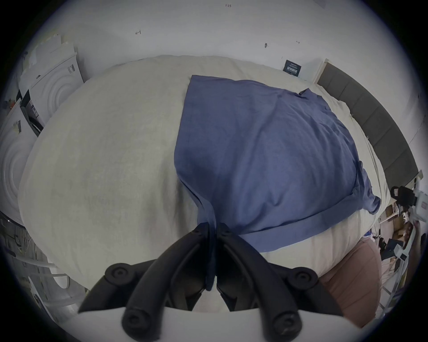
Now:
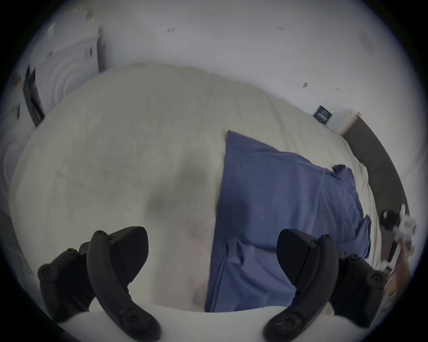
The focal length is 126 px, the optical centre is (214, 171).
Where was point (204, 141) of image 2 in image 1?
[176, 82]
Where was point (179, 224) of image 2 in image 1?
[160, 114]
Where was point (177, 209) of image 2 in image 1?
[159, 109]
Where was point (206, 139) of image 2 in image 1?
[177, 81]
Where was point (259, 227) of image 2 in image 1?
[219, 110]
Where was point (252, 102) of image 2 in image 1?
[214, 63]
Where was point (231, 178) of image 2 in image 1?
[195, 92]
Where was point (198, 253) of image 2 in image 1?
[173, 125]
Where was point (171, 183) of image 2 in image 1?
[154, 100]
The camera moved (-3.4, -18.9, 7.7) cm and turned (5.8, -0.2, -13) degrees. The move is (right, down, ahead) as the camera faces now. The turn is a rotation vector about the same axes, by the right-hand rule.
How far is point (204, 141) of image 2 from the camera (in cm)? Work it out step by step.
Match in image 1: (176, 82)
Lens distortion: too large to triangulate
Depth ≈ 25.3 cm
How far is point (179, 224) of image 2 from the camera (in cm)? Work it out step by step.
Match in image 1: (160, 114)
Lens distortion: too large to triangulate
Depth ≈ 16.3 cm
